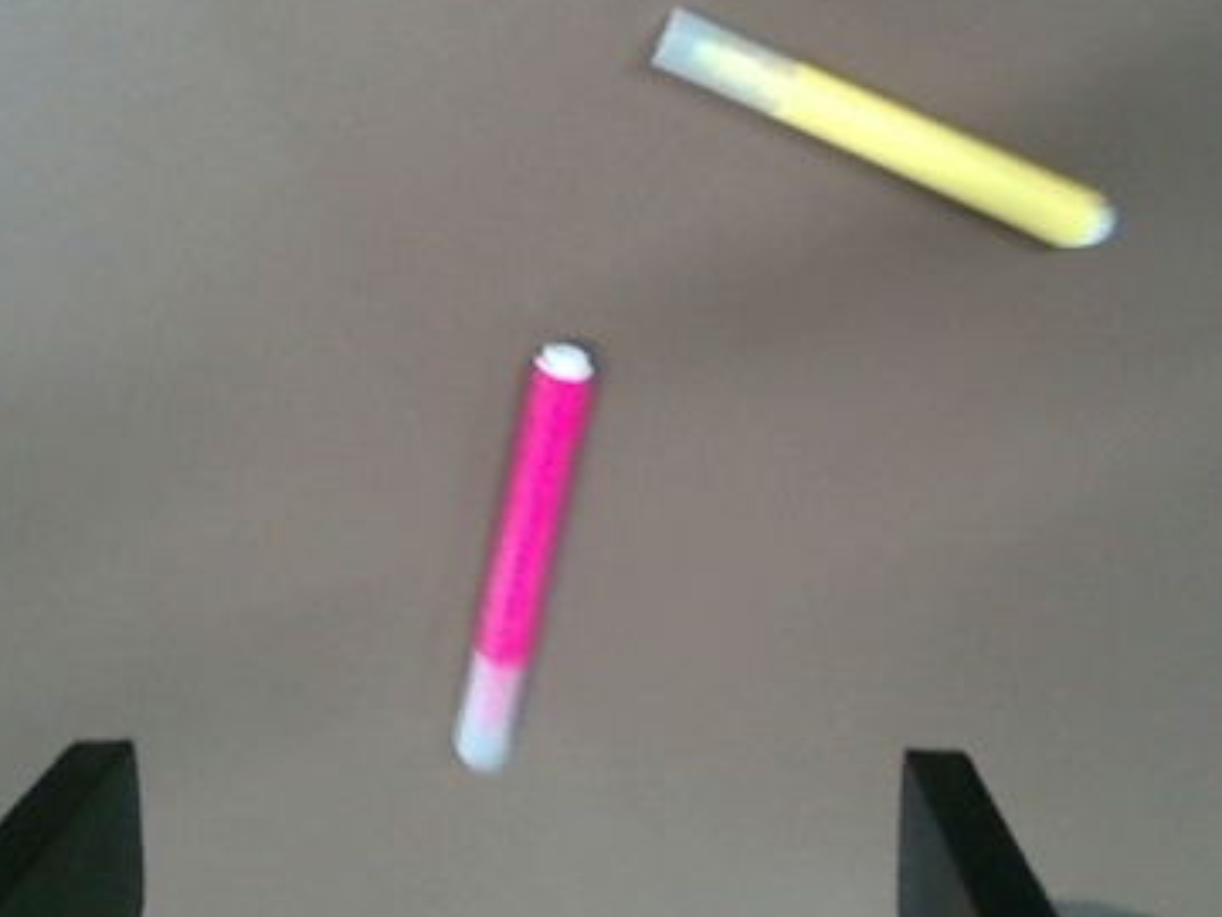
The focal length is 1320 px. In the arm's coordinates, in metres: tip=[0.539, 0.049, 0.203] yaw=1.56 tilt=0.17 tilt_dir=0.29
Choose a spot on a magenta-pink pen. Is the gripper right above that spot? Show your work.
Magenta-pink pen: at (561, 371)
Where the gripper would land: (532, 319)
Error right in the picture ~ 0.007 m
Error up in the picture ~ -0.013 m
Picture right, in the arm's axes = (cos(yaw), sin(yaw)) = (cos(1.56), sin(1.56)) = (0.011, 1.000)
Picture up, in the arm's axes = (-sin(yaw), cos(yaw)) = (-1.000, 0.011)
Move = error right * picture right + error up * picture up = 0.007 * (0.011, 1.000) + (-0.013) * (-1.000, 0.011) = (0.013, 0.007) m
Target = tip + move = (0.539, 0.049) + (0.013, 0.007) = (0.552, 0.056) m
Length of the move = sqrt(0.013**2 + 0.007**2) = 0.015 m
Lined up (within 0.02 m)? 0.015 < 0.02, so yes
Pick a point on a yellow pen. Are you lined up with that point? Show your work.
Yellow pen: at (1067, 215)
Where the gripper would land: (532, 319)
Error right in the picture ~ 0.143 m
Error up in the picture ~ 0.028 m
Picture right, in the arm's axes = (cos(yaw), sin(yaw)) = (cos(1.56), sin(1.56)) = (0.011, 1.000)
Picture up, in the arm's axes = (-sin(yaw), cos(yaw)) = (-1.000, 0.011)
Move = error right * picture right + error up * picture up = 0.143 * (0.011, 1.000) + 0.028 * (-1.000, 0.011) = (-0.026, 0.143) m
Target = tip + move = (0.539, 0.049) + (-0.026, 0.143) = (0.513, 0.192) m
Length of the move = sqrt((-0.026)**2 + 0.143**2) = 0.145 m
Lined up (within 0.02 m)? 0.145 >= 0.02, so no
